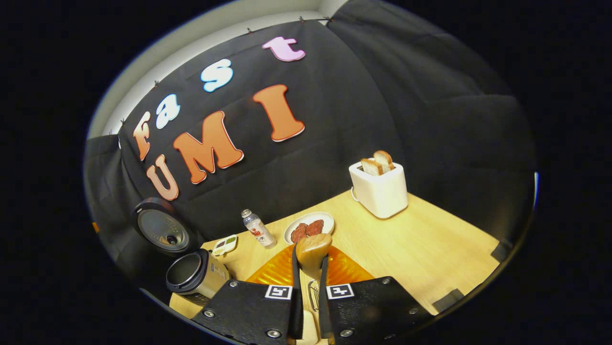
Prompt: Is the small bottle @ (258,230) in front of the little dish @ (224,245), as seen from the camera? Answer in JSON.
Response: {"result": true}

Prompt: Let me know the depth of point (422,103). (Unit: cm) Answer in JSON.
Response: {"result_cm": 45.3}

Prompt: Which of these is closer to the viewer: the white toaster @ (380,187) or the wooden spoon @ (313,248)? Answer in JSON.
Response: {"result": "wooden spoon"}

Prompt: dist the little dish @ (224,245) to the wooden spoon @ (313,248) in cm? Answer in JSON.
Response: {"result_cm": 75.9}

Prompt: Is it point (219,275) or point (284,153) that's farther from the camera? Answer in JSON.
Response: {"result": "point (284,153)"}

Prompt: Point (208,132) and point (425,108): which is further from the camera? Answer in JSON.
Response: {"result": "point (208,132)"}

Prompt: the depth at point (282,168) in cm? Answer in JSON.
Response: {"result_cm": 72.7}

